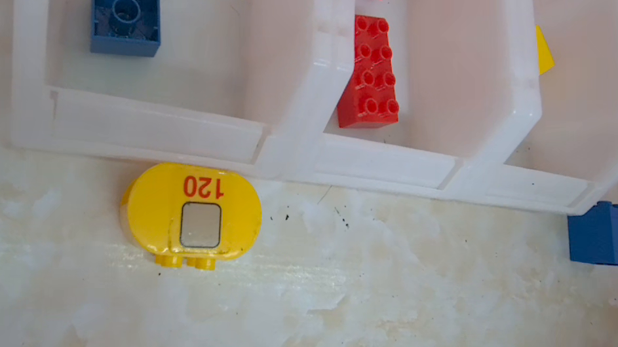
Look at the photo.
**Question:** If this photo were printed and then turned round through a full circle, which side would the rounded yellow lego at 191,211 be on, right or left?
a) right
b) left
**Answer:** b) left

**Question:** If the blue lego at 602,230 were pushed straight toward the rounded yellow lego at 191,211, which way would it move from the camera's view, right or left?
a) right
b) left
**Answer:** b) left

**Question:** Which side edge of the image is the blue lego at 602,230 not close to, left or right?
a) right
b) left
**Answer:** b) left

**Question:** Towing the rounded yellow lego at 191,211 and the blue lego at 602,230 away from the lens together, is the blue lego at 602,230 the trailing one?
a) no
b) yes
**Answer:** a) no

